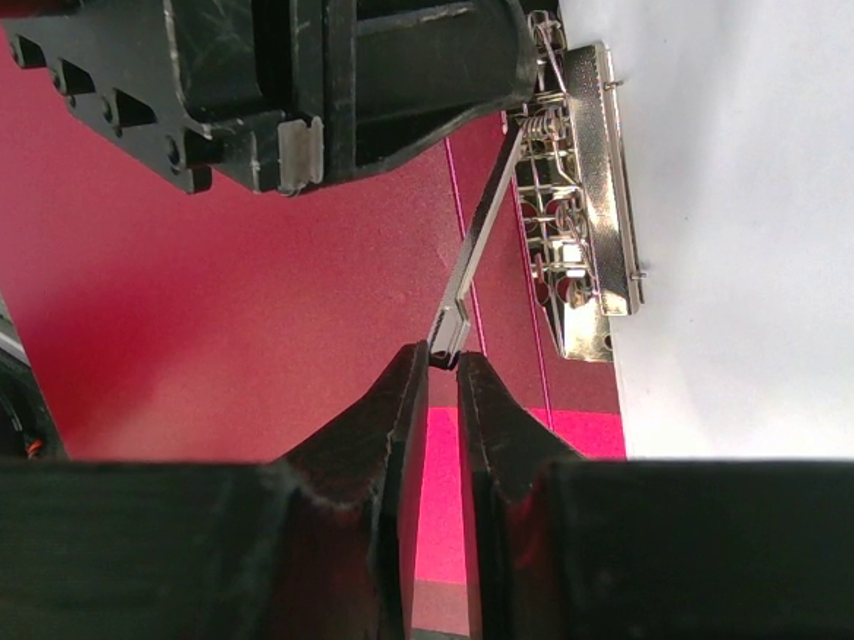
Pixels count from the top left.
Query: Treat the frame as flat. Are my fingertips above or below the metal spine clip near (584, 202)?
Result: The fingertips appear below the metal spine clip near (584, 202) in the frame.
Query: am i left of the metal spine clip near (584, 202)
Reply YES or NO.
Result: YES
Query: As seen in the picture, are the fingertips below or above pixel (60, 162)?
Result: In the picture, the fingertips are below pixel (60, 162).
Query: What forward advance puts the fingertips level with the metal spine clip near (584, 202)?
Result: That'd be 4.3 centimeters.
